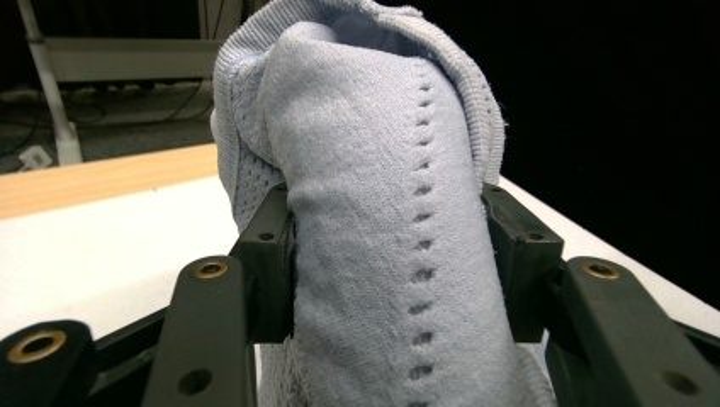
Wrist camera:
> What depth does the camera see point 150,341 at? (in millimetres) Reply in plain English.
Depth: 68 mm.
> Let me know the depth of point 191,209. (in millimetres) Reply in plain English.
Somewhere near 326 mm.
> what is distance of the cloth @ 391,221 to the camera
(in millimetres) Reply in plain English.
I'd say 67 mm.
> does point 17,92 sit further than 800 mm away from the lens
yes
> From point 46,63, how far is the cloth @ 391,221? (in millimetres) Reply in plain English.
Straight line: 1617 mm.
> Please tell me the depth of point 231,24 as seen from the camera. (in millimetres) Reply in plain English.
Depth: 1908 mm.
